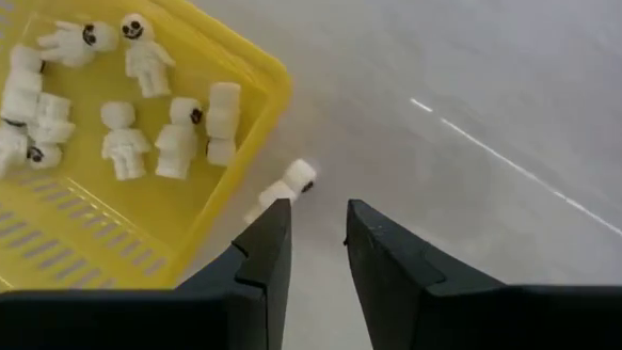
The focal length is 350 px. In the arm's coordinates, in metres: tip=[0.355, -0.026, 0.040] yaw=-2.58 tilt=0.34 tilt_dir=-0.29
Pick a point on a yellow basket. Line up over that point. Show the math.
Yellow basket: pixel (62, 227)
Going straight down, the gripper lands at: (339, 196)
Error right in the image ≈ -0.111 m
Error up in the image ≈ -0.014 m
Image right, in the arm's axes = (cos(yaw), sin(yaw)) = (cos(-2.58), sin(-2.58)) = (-0.846, -0.533)
Image up, in the arm's axes = (-sin(yaw), cos(yaw)) = (0.533, -0.846)
Move = error right * image right + error up * image up = -0.111 * (-0.846, -0.533) + (-0.014) * (0.533, -0.846) = (0.086, 0.071) m
Goal = tip + move = (0.355, -0.026) + (0.086, 0.071) = (0.441, 0.045) m
Distance to move = sqrt(0.086^2 + 0.071^2) = 0.112 m
Lined up already (within 0.02 m)? 0.112 >= 0.02, so no
